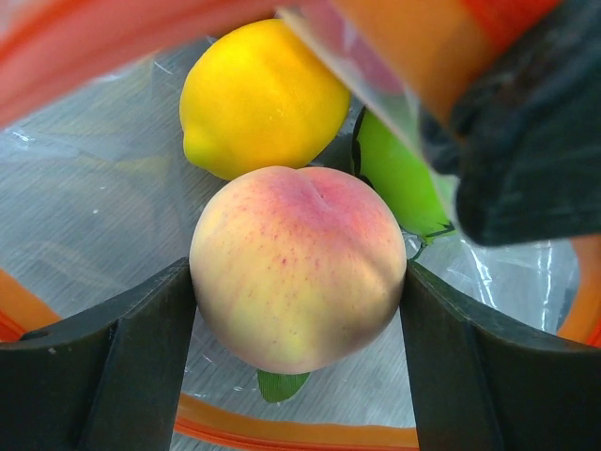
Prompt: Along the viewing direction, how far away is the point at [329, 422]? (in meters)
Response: 0.170

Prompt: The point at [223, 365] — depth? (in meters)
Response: 0.164

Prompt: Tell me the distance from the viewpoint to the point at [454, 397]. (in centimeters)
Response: 9.6

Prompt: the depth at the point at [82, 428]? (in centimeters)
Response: 7.5

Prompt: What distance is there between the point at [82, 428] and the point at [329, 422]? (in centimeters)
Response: 12.2

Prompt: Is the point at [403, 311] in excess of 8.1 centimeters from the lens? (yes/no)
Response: yes

